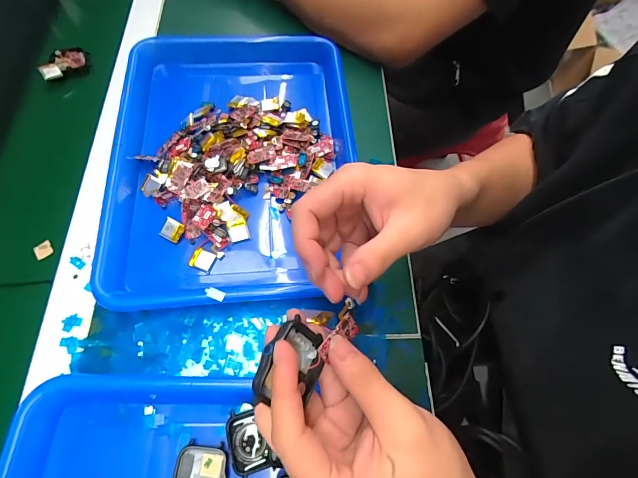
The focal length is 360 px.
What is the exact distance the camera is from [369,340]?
0.328 m

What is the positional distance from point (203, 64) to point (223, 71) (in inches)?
0.98

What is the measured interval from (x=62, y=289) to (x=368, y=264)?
11.49 inches

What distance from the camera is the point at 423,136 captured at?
70.5cm

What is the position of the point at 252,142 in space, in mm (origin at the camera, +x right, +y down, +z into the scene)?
(-72, -104, 382)

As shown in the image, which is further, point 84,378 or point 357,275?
point 84,378

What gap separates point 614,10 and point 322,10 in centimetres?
140.9

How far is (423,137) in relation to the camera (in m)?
0.709

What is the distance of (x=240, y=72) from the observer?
0.460 metres

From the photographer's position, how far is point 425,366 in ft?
1.065

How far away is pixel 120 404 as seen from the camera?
289 mm

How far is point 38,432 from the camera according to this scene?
0.879ft

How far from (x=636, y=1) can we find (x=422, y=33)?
1415mm

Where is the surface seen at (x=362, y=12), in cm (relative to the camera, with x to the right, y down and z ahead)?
(5.1, -26.6, 41.5)

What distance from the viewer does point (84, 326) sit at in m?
0.317

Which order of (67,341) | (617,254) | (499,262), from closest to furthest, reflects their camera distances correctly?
(617,254) → (67,341) → (499,262)

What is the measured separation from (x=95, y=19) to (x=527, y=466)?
1377 millimetres

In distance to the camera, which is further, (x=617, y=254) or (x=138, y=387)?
(x=138, y=387)

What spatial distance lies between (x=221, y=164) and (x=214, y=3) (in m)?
0.322

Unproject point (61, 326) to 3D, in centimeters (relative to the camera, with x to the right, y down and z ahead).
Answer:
(-22.7, 7.7, 31.6)

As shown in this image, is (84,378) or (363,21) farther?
(363,21)

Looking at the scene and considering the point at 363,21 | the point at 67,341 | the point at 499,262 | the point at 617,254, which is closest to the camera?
the point at 617,254

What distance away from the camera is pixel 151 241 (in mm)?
354
